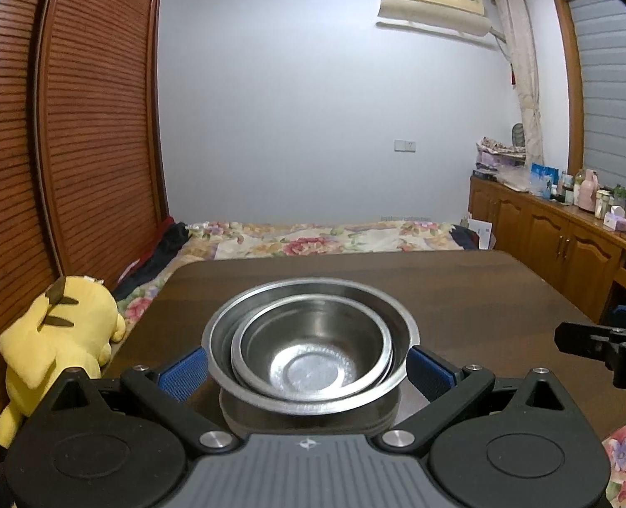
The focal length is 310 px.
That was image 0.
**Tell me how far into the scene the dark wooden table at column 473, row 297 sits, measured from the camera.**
Looks like 40.3cm.

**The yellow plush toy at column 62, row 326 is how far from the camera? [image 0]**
The camera is 48.6cm from the yellow plush toy at column 62, row 326.

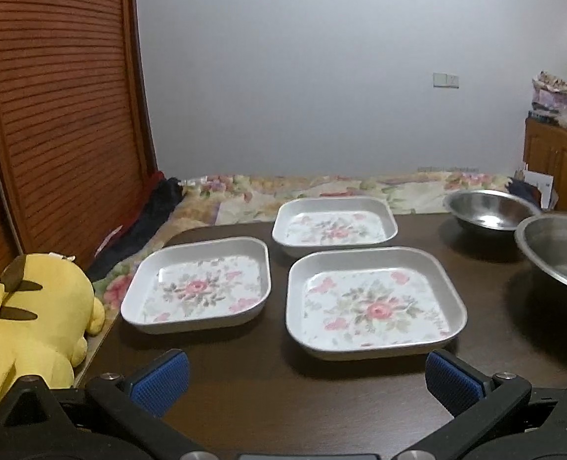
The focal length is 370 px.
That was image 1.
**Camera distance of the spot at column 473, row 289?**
31.4cm, roughly.

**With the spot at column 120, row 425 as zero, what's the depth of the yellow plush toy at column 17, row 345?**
Around 39.4cm, I think.

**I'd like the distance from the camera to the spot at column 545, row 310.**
I'd say 26.8cm.

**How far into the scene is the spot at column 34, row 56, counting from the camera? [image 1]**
Looks like 65.3cm.

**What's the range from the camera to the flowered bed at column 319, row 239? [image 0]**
139.5cm, roughly.

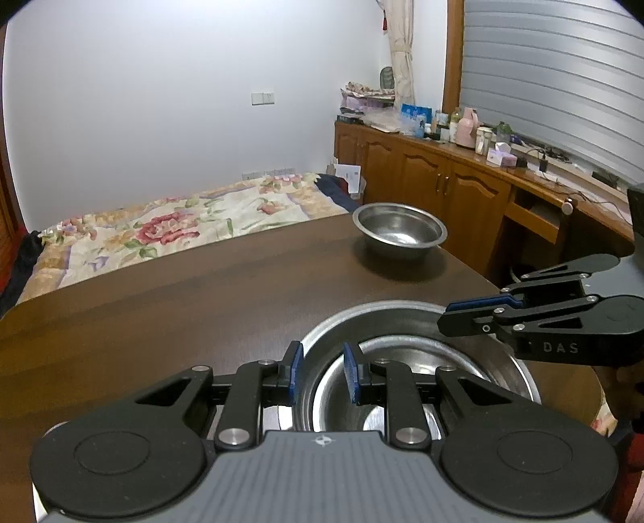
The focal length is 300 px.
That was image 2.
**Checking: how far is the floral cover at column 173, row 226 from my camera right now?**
99.9cm from the camera.

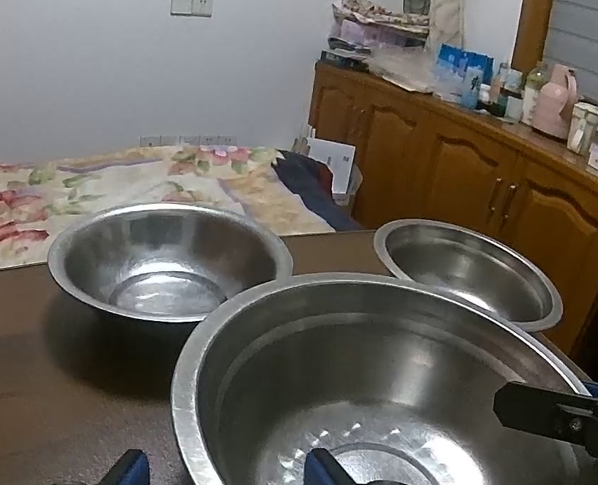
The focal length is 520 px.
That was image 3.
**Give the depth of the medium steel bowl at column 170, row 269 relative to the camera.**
That's 30.4cm.

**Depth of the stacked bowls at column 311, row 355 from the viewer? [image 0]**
Looks like 26.6cm.

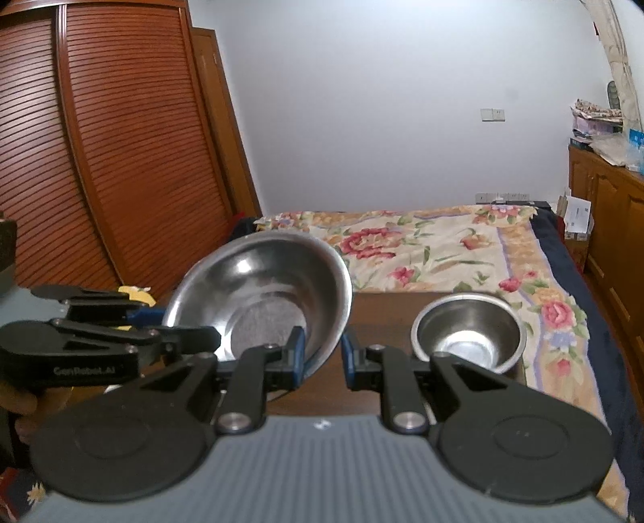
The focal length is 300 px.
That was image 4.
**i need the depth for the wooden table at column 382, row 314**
Somewhere near 39.1cm.

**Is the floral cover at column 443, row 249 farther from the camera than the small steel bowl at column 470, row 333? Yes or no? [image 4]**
Yes

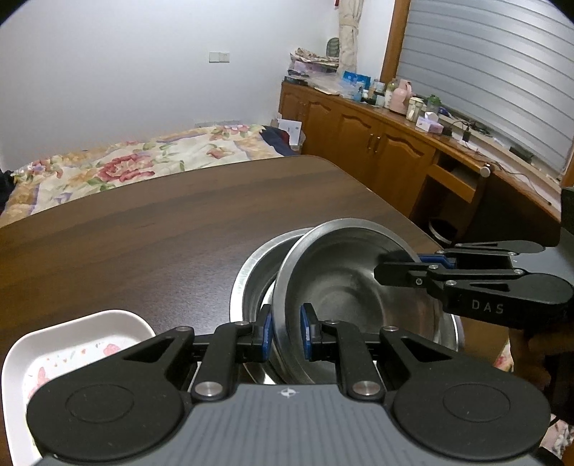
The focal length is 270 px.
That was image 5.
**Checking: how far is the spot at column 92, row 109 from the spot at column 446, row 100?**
Close to 234.7cm.

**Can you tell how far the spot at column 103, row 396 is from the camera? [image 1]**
Somewhere near 7.8cm.

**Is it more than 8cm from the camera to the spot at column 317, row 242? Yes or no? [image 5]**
Yes

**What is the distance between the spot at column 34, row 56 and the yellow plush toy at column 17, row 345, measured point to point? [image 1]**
Roughly 65.1cm in a straight line.

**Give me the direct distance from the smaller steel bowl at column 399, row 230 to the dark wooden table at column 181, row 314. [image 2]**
Estimated: 31.0cm.

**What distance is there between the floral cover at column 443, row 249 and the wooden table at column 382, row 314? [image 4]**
72.2cm

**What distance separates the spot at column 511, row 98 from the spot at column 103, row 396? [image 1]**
roughly 242.6cm

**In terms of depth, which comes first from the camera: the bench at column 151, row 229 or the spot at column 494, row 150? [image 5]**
The bench at column 151, row 229 is closer to the camera.

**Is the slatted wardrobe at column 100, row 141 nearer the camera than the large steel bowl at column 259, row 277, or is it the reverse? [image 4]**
Pretty sure it's the large steel bowl.

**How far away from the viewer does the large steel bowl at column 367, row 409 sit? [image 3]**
The camera is 22.5cm from the large steel bowl at column 367, row 409.

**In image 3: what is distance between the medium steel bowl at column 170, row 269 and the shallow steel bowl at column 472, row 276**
I'd say 20.3cm.

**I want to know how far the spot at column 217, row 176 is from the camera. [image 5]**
The camera is 38.1cm from the spot at column 217, row 176.

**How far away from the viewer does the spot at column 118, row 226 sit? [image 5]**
Looks like 26.6cm.

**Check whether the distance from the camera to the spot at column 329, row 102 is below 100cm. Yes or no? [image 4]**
No

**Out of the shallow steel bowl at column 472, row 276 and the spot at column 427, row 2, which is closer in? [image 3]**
the shallow steel bowl at column 472, row 276

